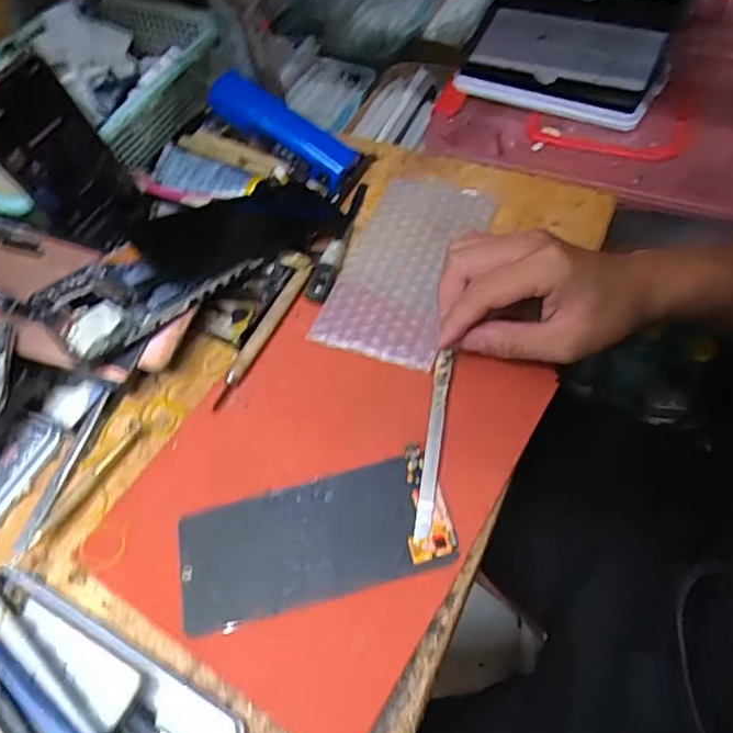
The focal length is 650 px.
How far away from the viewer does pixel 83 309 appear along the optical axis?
426mm

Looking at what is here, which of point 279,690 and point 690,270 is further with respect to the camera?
point 690,270

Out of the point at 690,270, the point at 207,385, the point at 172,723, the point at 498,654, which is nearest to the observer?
the point at 172,723

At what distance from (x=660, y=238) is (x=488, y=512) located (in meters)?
0.341

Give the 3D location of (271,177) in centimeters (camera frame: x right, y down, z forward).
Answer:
(-7.9, -15.7, 53.3)

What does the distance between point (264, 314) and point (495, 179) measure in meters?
0.214

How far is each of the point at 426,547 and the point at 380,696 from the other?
7.8cm

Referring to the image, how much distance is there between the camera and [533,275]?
371mm

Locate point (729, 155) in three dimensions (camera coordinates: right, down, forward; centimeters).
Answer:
(30.6, -17.8, 53.6)

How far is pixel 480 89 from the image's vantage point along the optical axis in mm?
594

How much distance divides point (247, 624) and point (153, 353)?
18.3 cm

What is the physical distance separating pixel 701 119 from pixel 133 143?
48.1 centimetres

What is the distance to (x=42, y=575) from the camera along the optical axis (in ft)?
1.309

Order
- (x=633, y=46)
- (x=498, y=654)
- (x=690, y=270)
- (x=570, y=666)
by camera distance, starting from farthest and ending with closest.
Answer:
(x=498, y=654) → (x=633, y=46) → (x=570, y=666) → (x=690, y=270)

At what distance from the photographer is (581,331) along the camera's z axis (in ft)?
1.271

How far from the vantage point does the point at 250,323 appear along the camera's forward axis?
0.459m

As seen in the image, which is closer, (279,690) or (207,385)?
(279,690)

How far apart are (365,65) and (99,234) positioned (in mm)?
424

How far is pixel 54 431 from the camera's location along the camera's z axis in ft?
1.442

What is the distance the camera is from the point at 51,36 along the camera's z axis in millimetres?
591

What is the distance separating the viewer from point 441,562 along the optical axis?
0.366 metres

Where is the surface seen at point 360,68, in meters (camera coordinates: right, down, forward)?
(-0.007, -0.357, 0.762)

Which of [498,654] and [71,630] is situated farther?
[498,654]
